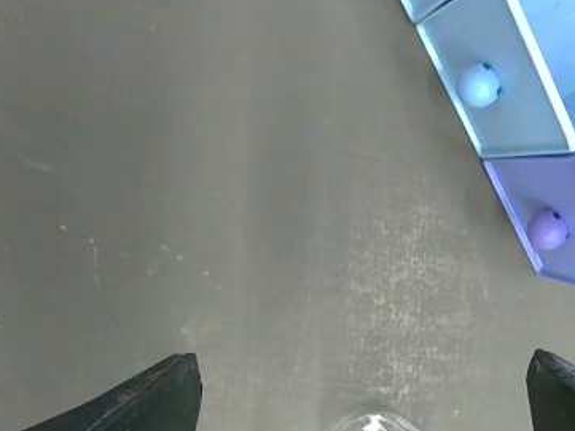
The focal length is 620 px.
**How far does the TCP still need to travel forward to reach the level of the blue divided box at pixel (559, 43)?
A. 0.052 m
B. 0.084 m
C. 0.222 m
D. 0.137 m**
C. 0.222 m

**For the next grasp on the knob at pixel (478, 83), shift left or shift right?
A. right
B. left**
A. right

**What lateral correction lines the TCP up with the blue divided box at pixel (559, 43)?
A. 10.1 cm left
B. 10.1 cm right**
B. 10.1 cm right

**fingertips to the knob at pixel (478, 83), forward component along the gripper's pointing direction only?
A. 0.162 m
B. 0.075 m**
A. 0.162 m

